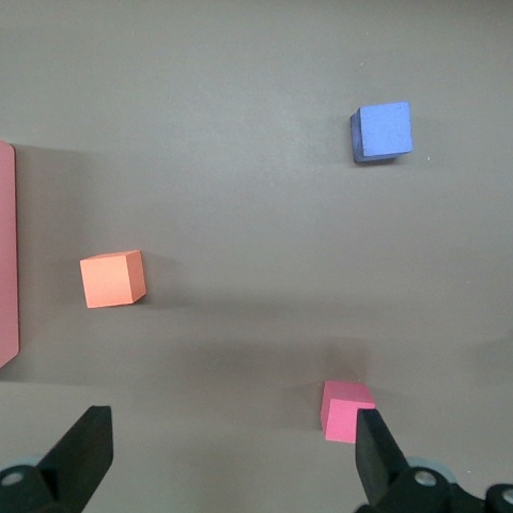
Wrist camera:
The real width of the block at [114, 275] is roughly 8 centimeters.
